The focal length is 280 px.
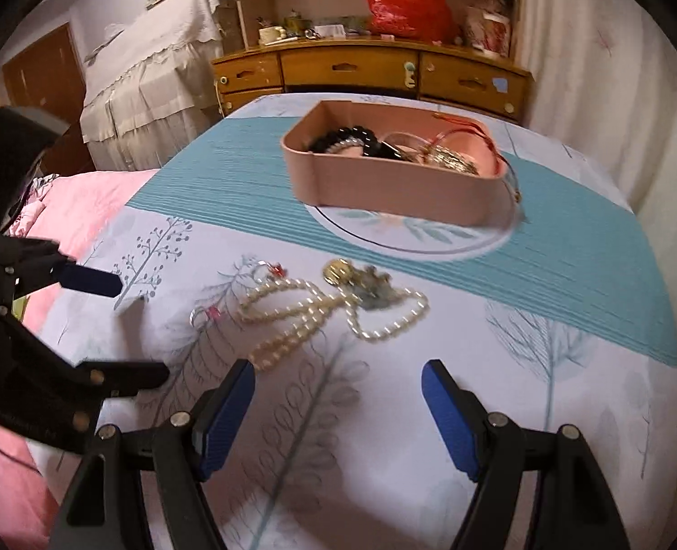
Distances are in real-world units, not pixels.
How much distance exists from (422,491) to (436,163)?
0.24 m

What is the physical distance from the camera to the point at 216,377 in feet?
0.46

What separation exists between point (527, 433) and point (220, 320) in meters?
0.17

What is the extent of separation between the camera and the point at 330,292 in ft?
0.56

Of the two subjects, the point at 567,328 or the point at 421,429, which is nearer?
the point at 421,429

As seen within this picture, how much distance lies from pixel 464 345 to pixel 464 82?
0.87 meters

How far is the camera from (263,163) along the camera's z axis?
10.83 inches

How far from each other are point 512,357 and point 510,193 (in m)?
0.17

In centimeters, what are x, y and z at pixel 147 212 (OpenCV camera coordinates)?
(-21.4, -7.3, 25.2)

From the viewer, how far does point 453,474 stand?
10.1 centimetres

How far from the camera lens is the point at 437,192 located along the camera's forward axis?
7.13 inches

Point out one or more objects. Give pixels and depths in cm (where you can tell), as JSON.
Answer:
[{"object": "pink heart-shaped jewelry box", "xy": [396, 195], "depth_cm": 19.4}, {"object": "printed bedspread", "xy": [541, 385], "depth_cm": 12.0}, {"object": "pearl necklace", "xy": [313, 322]}]

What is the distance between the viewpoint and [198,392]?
13.5cm

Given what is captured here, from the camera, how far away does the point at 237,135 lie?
336mm

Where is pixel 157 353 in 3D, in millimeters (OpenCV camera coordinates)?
(-120, 51, 150)

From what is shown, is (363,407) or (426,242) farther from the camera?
(426,242)

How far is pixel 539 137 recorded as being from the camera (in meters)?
0.32

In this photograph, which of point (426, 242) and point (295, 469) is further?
point (426, 242)
